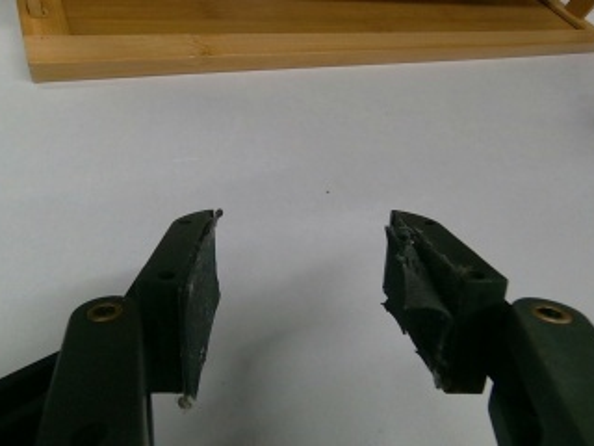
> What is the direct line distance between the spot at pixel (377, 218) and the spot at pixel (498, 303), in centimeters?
10.5 centimetres
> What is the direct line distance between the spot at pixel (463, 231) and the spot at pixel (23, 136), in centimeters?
19.1 centimetres
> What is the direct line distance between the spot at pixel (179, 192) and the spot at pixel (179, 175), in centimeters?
0.9 centimetres
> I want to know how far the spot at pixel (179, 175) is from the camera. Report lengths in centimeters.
16.0 centimetres
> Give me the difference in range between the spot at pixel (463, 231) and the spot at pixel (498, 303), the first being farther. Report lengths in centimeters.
11.5 centimetres
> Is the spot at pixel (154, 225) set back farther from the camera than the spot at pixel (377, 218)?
no
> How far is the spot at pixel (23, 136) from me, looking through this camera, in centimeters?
14.8 centimetres
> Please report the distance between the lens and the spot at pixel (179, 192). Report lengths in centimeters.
15.5 centimetres
